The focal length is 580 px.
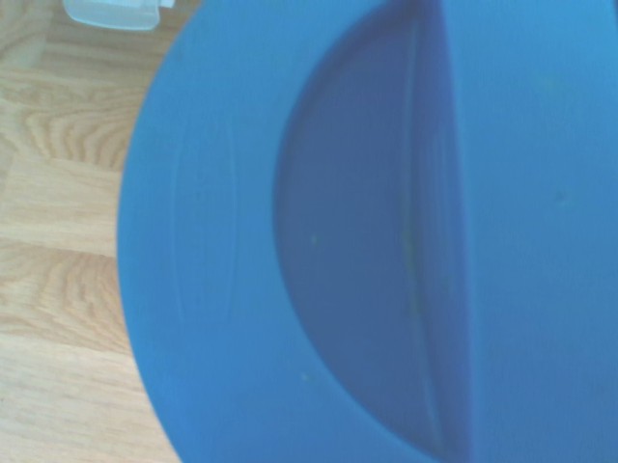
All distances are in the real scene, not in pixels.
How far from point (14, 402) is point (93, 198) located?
11.8 cm

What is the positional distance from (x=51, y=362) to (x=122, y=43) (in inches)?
7.36

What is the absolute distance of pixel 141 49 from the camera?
13.79 inches

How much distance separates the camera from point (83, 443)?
1.028 ft

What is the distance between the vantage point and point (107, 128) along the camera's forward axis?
1.122 feet

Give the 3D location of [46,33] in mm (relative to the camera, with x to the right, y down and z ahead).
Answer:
(-156, -115, 350)

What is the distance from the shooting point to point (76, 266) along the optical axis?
1.077 feet

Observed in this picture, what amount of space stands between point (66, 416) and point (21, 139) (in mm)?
158

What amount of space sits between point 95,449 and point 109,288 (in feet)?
0.28

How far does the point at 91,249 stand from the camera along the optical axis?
13.00 inches

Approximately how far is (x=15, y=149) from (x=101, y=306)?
104 millimetres

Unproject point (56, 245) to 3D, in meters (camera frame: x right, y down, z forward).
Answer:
(-0.142, 0.011, 0.330)

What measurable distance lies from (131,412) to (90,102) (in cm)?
17.7

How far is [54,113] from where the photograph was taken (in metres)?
0.34

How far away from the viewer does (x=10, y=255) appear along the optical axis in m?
0.33

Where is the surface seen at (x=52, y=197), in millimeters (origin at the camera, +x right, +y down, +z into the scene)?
(-146, -17, 335)

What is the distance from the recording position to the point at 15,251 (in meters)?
0.33

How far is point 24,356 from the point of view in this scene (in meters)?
0.32
